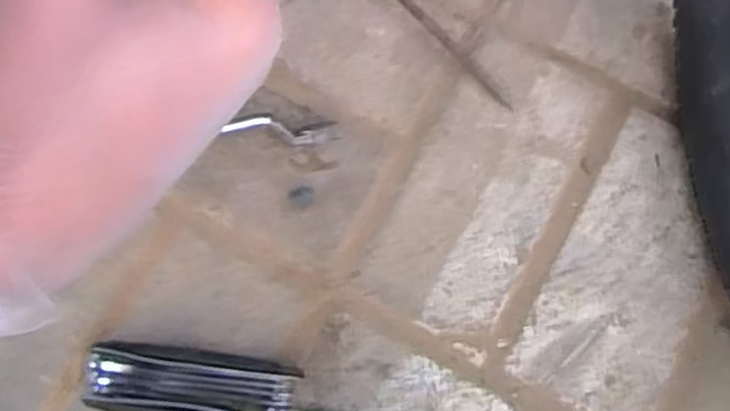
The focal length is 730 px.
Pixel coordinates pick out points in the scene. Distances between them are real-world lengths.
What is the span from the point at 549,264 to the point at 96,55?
32.8cm

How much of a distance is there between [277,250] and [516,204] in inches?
5.68

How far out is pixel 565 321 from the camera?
16.79 inches

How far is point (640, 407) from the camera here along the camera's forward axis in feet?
1.366

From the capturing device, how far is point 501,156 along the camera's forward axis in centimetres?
44.7

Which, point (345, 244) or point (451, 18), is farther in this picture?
point (451, 18)

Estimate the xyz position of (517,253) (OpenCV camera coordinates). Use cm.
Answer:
(8.9, 2.8, 43.4)

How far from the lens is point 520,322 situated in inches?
16.78

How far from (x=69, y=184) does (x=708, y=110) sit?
0.369 metres

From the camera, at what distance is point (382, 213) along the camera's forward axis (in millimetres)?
437

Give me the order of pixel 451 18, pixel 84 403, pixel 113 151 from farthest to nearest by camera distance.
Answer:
1. pixel 451 18
2. pixel 84 403
3. pixel 113 151

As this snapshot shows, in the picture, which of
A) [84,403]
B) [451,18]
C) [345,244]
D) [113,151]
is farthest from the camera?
[451,18]

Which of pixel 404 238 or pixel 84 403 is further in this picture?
pixel 404 238

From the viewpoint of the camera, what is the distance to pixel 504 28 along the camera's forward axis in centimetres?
47.2

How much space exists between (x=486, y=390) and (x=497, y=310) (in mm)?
46

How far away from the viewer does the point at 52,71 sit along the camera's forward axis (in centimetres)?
15.9

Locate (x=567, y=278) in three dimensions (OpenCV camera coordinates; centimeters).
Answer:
(11.8, 4.3, 43.3)

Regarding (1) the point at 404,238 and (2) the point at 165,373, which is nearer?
(2) the point at 165,373

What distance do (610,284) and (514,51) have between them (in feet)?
0.509

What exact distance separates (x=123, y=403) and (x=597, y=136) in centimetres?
31.7

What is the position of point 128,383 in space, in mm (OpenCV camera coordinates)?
(-127, 96, 389)

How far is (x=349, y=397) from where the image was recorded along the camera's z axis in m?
0.407

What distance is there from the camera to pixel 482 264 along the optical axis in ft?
1.413
